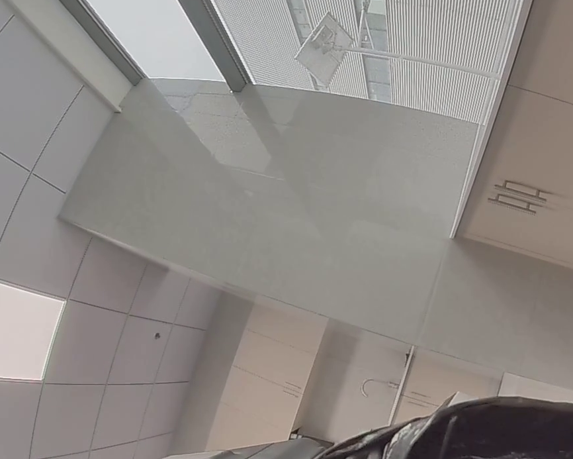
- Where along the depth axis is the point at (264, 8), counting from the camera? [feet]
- About 4.4 ft.
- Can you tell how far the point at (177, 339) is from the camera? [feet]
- About 9.6 ft.
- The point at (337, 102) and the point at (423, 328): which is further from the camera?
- The point at (337, 102).
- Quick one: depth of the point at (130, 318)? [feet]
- About 8.0 ft.
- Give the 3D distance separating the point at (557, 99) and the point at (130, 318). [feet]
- About 8.9 ft.
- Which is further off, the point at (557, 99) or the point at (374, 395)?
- The point at (374, 395).
